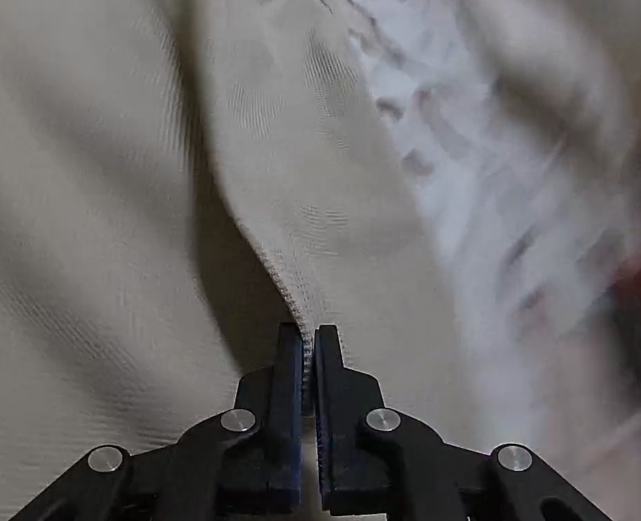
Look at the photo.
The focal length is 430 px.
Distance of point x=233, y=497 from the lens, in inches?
2.7 in
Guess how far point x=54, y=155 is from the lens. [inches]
5.1 in
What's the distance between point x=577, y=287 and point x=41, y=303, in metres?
0.462 m
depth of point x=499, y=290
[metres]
0.287 m
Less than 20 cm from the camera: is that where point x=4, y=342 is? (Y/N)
Y
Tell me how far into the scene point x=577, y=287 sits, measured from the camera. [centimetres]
39.8 cm
